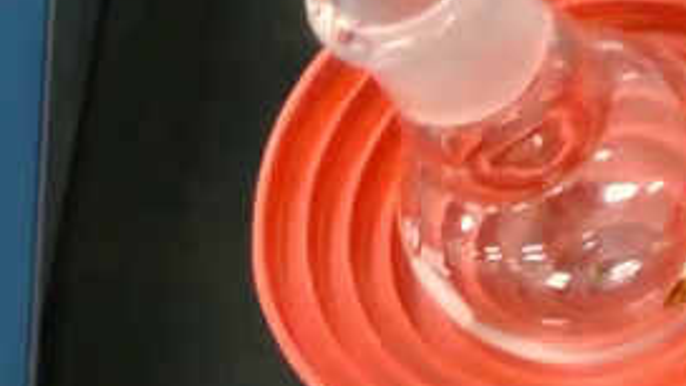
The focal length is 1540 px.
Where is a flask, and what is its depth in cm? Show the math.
Position in the image: (576, 170)
Endpoints: (404, 253), (601, 30)
Apparent size = sqrt((601 - 404)^2 + (253 - 30)^2) = 298 px
True size: about 4.1 cm
Depth = focal length * true size / apparent size = 1540 * 4.1 / 298 = 21.2 cm
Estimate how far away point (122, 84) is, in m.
0.329
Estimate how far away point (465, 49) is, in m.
0.183
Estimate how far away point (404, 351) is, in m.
0.223
